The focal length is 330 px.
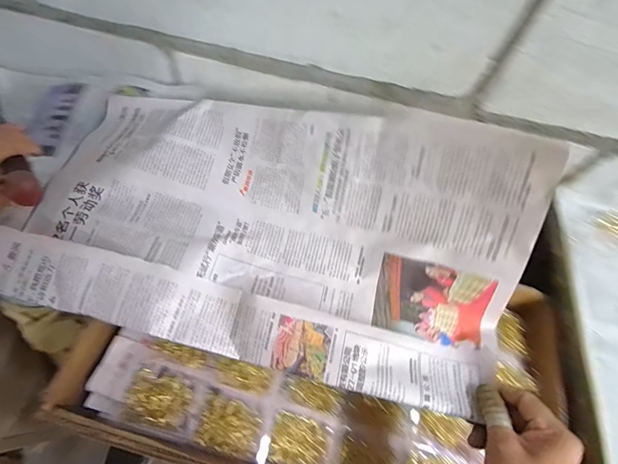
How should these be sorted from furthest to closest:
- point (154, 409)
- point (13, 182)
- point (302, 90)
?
1. point (302, 90)
2. point (154, 409)
3. point (13, 182)

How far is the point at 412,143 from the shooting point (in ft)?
1.130

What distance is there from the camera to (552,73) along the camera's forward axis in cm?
40.1

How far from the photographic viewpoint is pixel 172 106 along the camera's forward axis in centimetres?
43.8

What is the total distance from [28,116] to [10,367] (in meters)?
0.457

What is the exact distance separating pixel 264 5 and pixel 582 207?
1.778 ft

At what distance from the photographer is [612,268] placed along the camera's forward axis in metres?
0.504

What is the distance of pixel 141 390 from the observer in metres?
0.368

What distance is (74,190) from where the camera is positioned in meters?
0.375

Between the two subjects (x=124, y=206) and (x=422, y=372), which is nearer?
(x=422, y=372)

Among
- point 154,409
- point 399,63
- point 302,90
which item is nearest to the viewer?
point 154,409

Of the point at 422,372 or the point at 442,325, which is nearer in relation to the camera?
the point at 422,372

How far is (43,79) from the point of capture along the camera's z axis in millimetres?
509

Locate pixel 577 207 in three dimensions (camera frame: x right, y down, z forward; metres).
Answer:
(0.410, -0.037, 0.536)

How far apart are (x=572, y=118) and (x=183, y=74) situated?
517 mm

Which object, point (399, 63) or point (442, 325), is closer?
point (442, 325)

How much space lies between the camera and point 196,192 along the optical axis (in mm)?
405

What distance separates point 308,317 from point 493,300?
0.621ft

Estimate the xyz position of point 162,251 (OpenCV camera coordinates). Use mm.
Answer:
(-161, 22, 358)

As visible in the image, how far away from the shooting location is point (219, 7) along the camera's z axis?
408mm

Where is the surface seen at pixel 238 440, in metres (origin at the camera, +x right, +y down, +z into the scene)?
(-0.080, 0.234, 0.363)

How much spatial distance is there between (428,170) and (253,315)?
23.0 centimetres

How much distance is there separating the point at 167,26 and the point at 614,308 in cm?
70.7
